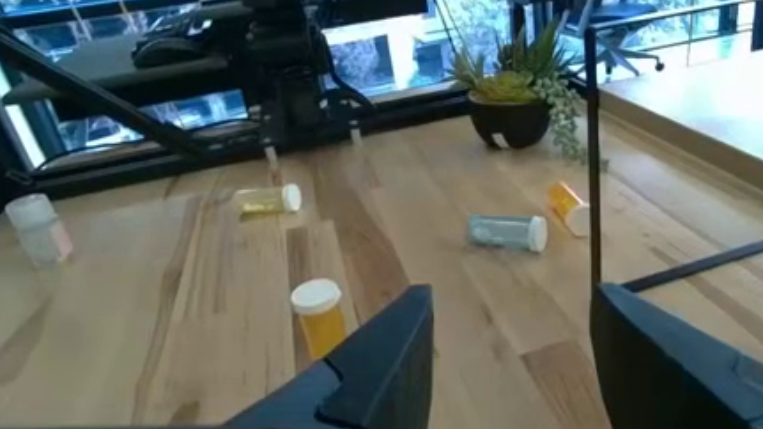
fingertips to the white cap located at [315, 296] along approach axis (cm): 18.6
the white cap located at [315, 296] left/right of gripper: left
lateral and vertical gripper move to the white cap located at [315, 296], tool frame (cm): left 9.5; down 10.3
